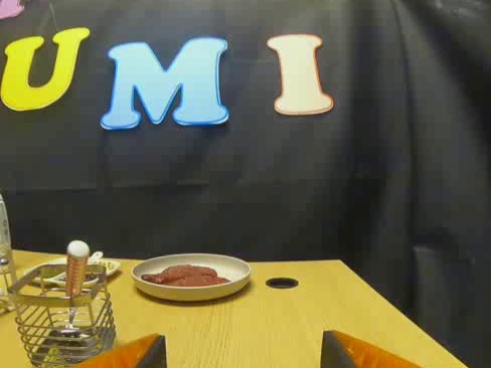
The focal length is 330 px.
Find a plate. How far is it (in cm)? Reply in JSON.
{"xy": [229, 266], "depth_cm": 59.2}
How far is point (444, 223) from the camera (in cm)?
72.8
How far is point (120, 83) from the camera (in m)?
0.803
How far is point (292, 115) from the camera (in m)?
0.845
